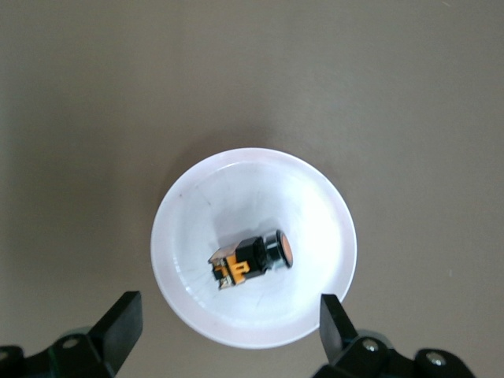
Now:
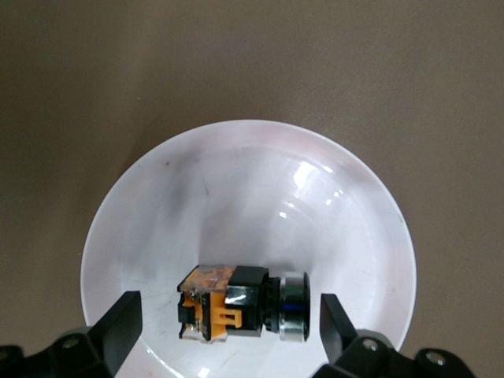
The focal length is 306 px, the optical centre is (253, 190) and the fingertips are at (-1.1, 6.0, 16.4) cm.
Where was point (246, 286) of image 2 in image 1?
[245, 248]
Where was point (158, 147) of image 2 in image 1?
[172, 188]
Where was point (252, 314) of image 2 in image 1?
[253, 261]
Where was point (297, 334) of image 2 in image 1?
[281, 265]
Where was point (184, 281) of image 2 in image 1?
[212, 257]
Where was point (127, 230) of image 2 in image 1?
[172, 241]
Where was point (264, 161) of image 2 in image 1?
[236, 173]
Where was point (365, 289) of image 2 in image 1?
[322, 228]
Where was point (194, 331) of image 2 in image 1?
[226, 283]
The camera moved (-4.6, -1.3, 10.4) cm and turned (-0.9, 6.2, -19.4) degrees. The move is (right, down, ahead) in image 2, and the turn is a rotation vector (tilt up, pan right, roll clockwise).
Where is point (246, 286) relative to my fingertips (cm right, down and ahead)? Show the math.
Same point in image 1: (245, 248)
Lens distortion: small
Corrected for the turn = (245, 248) rotated by (0.9, -6.2, 19.4) degrees = (194, 232)
Shift in y = 232 − 286 = -54 px
Pixels from centre = 232 − 190 = 42 px
Depth = (focal length × move down − pixels from centre × move ahead) / shift = (306 × (-1.3) − 42 × 10.4) / (-54) = (-397.8 − 436.8) / (-54) = -834.6 / (-54) = 15.5 cm
Right of the camera = (x − centre x) × depth / focal length = (246 − 253) × 15.5 / 306 = -0.4 cm
Down from the camera = (y − centre y) × depth / focal length = (286 − 190) × 15.5 / 306 = 4.9 cm
Offset = (right, down, depth) − fingertips = (-0.4, 4.9, 15.5) − (-1.1, 6.0, 16.4) = (0.7, -1.1, -0.9) cm
Would closing now pinch that exact spot? maybe
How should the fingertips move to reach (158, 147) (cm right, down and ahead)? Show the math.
Same point in image 1: (172, 188)
Lens distortion: small, but the shift is too small to rely on once the turn is undone
Estimated depth ≈ 16.0 cm
Right of the camera = (x − centre x) × depth / focal length = (158 − 253) × 16.0 / 306 = -5.0 cm
Down from the camera = (y − centre y) × depth / focal length = (147 − 190) × 16.0 / 306 = -2.2 cm
Offset = (right, down, depth) − fingertips = (-5.0, -2.2, 16.0) − (-1.1, 6.0, 16.4) = (-3.9, -8.2, -0.4) cm
Would closing now pinch that exact spot? no
